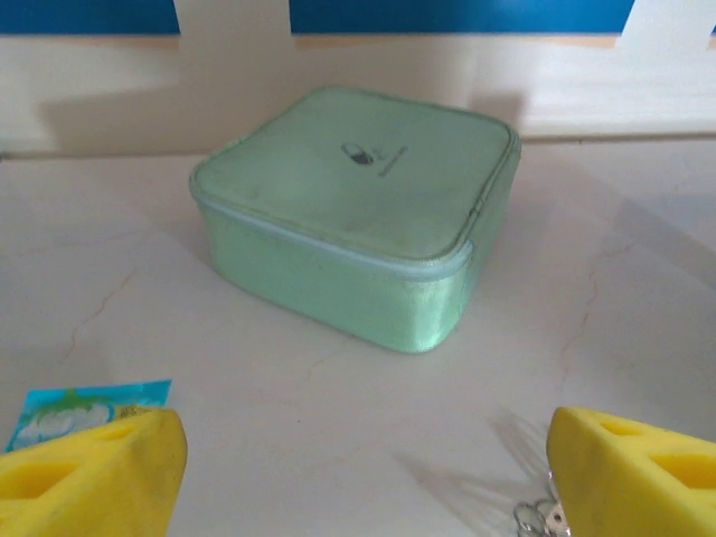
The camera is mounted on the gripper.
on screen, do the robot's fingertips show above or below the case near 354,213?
below

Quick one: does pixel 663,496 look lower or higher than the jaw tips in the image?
lower

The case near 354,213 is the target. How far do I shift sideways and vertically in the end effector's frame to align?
0.7 cm to the left; 3.0 cm down

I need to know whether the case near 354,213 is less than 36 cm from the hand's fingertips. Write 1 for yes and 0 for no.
1

